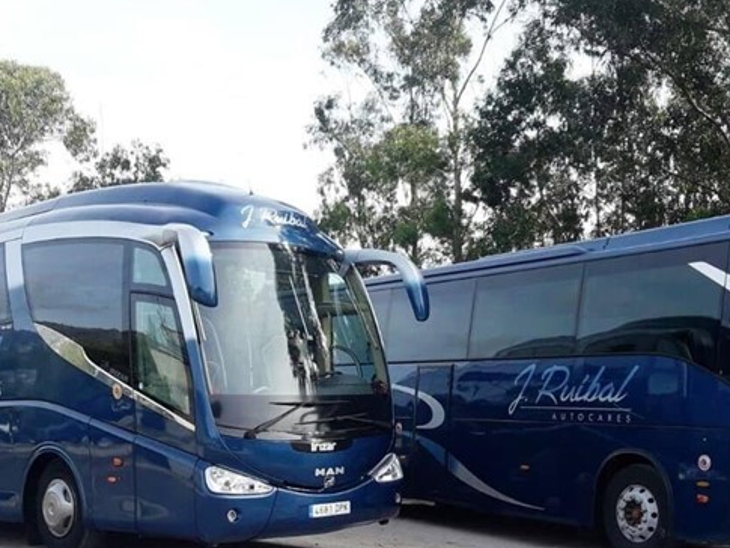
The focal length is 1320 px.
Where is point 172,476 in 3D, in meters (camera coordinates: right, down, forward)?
(-1.62, 1.70, 11.14)

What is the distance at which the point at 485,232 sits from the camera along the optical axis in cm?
3391

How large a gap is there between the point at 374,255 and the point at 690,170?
64.7 ft

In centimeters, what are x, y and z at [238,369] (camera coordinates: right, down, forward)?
(-106, 80, 1107)

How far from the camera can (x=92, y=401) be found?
39.4 ft

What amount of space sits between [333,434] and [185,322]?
1.61 m

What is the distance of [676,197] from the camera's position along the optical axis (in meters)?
31.0

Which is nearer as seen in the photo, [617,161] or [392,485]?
[392,485]

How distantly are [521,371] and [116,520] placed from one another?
189 inches

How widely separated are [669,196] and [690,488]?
19950 mm

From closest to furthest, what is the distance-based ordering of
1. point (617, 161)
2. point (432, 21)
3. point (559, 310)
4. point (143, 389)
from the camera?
1. point (143, 389)
2. point (559, 310)
3. point (617, 161)
4. point (432, 21)

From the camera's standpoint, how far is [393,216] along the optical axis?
38.8 metres

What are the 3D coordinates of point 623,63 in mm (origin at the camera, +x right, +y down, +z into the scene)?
(5916, -4798, 29956)

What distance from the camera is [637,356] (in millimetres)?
12653

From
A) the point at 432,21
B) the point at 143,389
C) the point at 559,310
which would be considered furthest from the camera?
the point at 432,21

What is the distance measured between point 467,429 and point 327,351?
3873 mm

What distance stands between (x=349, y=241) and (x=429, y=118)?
438 cm

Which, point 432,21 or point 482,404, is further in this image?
point 432,21

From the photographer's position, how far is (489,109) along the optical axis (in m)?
32.2

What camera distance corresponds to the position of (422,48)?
38034 mm

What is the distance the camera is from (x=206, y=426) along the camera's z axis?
10911mm

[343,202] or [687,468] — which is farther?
[343,202]

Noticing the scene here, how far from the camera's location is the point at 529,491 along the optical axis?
554 inches
